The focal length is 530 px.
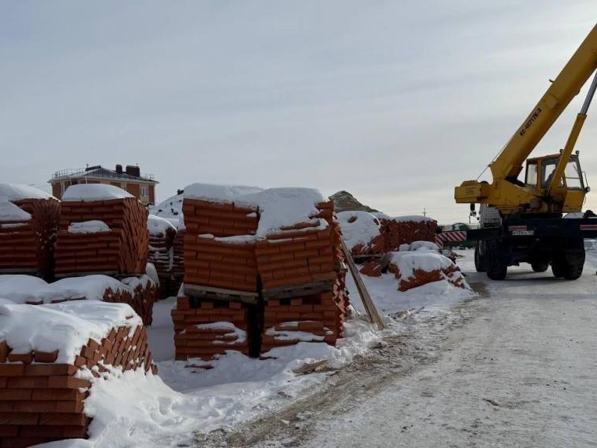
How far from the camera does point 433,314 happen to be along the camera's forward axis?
1003cm

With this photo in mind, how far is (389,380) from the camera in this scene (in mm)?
5840

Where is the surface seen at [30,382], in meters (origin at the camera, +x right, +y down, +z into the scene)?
(-2.04, 1.20, 4.11)

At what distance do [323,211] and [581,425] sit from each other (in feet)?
13.7

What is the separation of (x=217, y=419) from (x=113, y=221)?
204 inches

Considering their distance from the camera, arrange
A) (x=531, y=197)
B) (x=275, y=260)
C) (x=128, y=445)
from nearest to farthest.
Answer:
(x=128, y=445) < (x=275, y=260) < (x=531, y=197)

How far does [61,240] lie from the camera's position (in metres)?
8.78

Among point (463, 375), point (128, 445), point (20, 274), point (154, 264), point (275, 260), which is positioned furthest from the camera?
point (154, 264)

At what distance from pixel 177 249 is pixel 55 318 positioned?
27.0 feet

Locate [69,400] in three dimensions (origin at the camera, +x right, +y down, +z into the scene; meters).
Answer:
(-1.73, 1.33, 4.08)

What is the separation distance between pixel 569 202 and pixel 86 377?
1414 centimetres

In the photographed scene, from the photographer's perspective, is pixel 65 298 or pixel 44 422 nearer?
pixel 44 422

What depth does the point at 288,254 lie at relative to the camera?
720cm

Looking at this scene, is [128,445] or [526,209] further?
[526,209]

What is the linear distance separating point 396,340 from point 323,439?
13.0 ft

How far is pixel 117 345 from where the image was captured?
5015 millimetres

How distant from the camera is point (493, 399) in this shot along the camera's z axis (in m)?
4.97

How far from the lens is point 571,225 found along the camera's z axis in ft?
45.2

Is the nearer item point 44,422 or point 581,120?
point 44,422

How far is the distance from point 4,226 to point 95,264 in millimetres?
1555

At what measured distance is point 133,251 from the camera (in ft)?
30.5

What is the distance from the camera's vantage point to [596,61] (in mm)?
13288

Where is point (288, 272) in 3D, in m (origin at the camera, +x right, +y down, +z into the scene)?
(-0.13, 0.65, 7.18)
